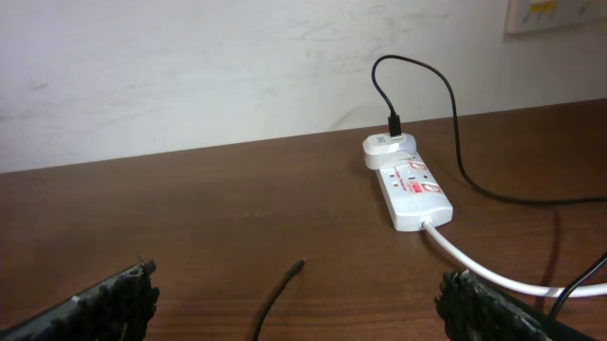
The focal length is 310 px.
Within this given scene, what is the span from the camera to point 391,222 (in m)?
0.368

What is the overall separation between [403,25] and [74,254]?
1.999ft

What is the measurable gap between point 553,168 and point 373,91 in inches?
11.96

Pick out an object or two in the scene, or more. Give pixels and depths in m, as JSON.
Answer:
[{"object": "white wall", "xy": [191, 66], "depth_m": 0.571}, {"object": "pale wall plate", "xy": [555, 14], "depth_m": 0.498}]

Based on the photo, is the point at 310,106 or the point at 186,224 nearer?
the point at 186,224

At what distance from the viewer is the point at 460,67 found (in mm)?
555

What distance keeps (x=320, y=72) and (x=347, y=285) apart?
399 millimetres

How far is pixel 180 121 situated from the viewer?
2.042 ft

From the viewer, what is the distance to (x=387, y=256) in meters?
0.323

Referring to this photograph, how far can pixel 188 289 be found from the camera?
1.065ft

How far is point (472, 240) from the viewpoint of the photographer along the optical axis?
0.326 m

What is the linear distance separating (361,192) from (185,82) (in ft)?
1.299

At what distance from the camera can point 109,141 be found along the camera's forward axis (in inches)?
25.55

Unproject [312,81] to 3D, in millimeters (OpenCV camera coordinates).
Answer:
(22, -166, 577)

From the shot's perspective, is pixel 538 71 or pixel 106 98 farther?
pixel 106 98

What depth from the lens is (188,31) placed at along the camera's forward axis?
1.779 ft

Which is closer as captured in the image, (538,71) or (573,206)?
(573,206)

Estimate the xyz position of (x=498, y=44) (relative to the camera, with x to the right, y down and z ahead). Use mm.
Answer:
(345, -220, 534)
